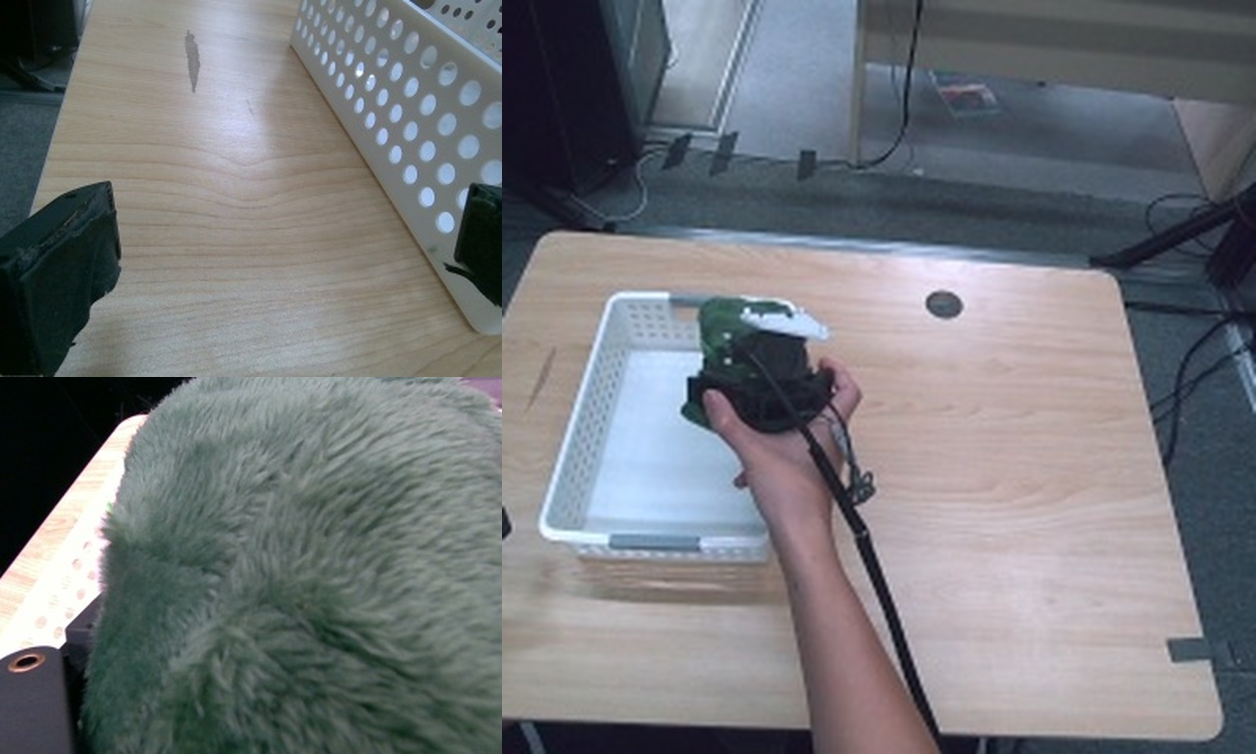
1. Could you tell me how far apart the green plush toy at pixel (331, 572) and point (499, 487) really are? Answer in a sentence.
Taking depth into account, the green plush toy at pixel (331, 572) and point (499, 487) are 0.032 m apart.
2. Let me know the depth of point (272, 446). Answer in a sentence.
Relative to the camera, point (272, 446) sits at a depth of 0.063 m.
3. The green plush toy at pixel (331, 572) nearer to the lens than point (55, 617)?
Yes
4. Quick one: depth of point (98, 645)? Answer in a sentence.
Point (98, 645) sits 0.068 m from the camera.
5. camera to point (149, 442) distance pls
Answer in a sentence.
The distance between the lens and point (149, 442) is 0.075 m.
